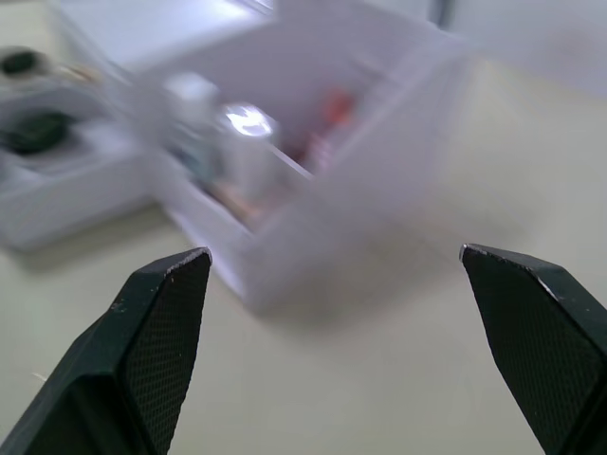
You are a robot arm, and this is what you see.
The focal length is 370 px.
The surface at [538, 285] from the surface at [181, 121], distance in mm? Return JSON.
=> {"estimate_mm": 211}
Which is nearer to us in this shot, the surface at [198, 143] or the surface at [572, 281]? Return JSON.
=> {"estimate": "surface at [572, 281]"}
Estimate the true distance between the surface at [303, 172] and the surface at [198, 143]. I need it in mm. Return JSON.
=> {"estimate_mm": 77}
Depth of the surface at [538, 285] from the viewer in mm? Return JSON.
=> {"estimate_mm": 69}
